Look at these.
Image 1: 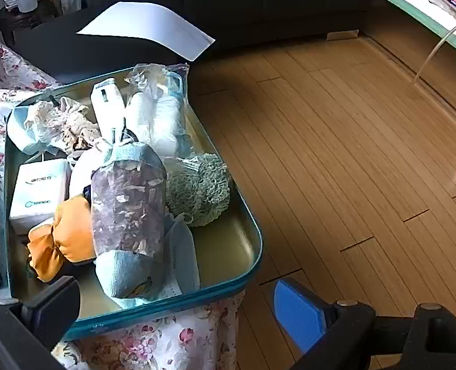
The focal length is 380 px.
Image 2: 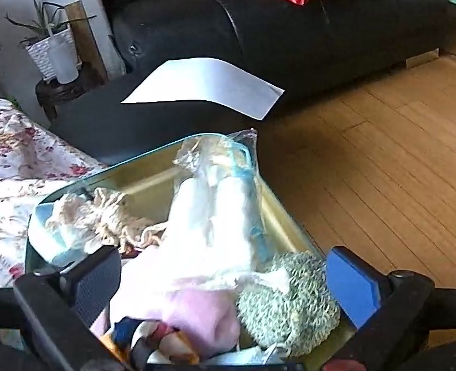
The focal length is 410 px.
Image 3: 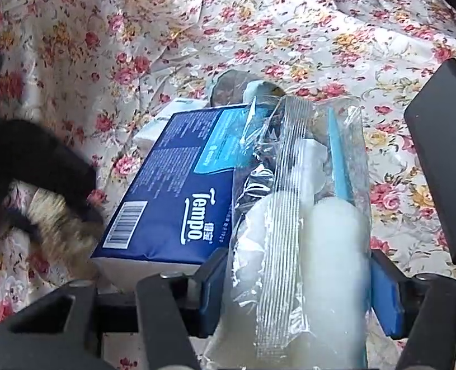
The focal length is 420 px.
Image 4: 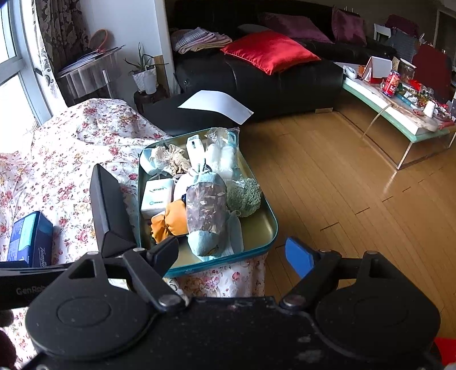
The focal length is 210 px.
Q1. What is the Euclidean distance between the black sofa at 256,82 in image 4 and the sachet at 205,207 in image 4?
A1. Close to 87 cm.

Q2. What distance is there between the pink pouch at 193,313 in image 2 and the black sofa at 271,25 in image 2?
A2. Around 81 cm, point to point.

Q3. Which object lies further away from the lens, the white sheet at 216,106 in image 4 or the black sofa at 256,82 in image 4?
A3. It's the black sofa.

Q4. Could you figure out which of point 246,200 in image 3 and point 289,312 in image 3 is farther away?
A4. Farther: point 246,200 in image 3

